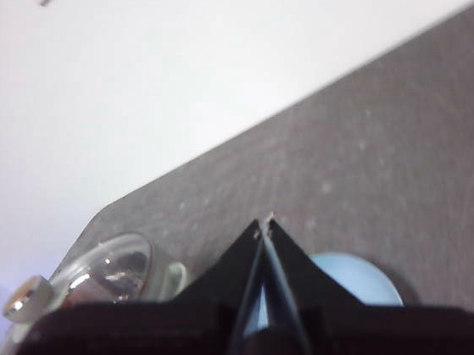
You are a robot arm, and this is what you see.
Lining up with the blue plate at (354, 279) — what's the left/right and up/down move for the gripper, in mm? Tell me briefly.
About 92mm to the right and 183mm down.
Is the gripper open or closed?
Closed
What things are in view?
Black gripper, light blue dish, pot with a clear lid, grey-brown surface, white background
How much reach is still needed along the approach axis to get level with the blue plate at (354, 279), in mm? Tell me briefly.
The blue plate at (354, 279): 199mm.
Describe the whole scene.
The view is tilted and a little blurry, looking over a speckled grey-brown surface with a plain white area beyond it. A pot with a clear lid and a shiny knob is at the lower left, and a light blue round dish sits partly hidden behind the black gripper. The rest of the surface looks mostly empty.
